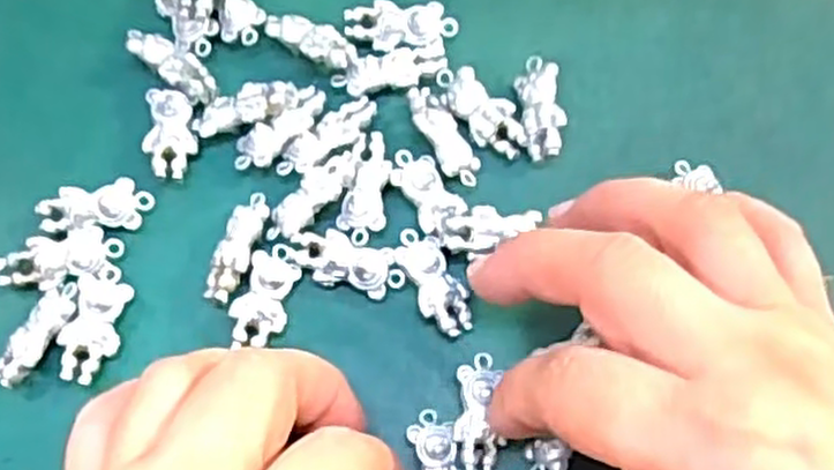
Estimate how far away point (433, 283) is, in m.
0.242
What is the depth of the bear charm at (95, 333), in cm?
24.3
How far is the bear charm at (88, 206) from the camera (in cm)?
25.1
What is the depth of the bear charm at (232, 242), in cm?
24.8
